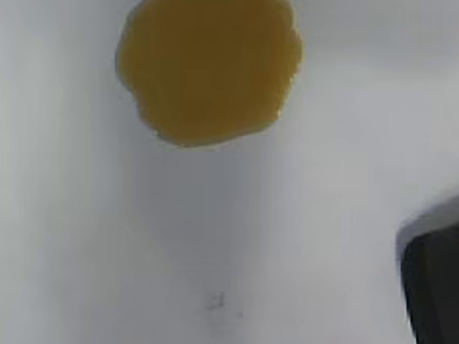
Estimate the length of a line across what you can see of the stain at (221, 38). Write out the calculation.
True span ≈ 6.3 cm
Edge pixels: (126, 86), (288, 5)
Span in the image = √((288 − 126)² + (86 − 5)²) = 181 px
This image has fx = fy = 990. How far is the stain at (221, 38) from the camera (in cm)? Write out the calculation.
Distance from the camera = focal length × true span ÷ span in the image = 990 × 6.3 ÷ 181 = 34.5 cm
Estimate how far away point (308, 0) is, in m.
0.317
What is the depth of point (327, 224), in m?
0.312
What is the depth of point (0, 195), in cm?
35.5
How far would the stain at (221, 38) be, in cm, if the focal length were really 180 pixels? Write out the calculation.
Distance from the camera = focal length × true span ÷ span in the image = 180 × 6.3 ÷ 181 = 6.3 cm
